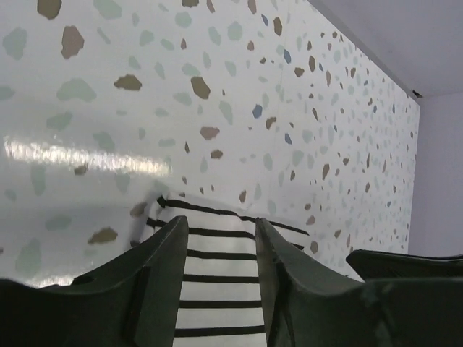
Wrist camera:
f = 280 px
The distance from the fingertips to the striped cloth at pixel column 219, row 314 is sixteen centimetres.
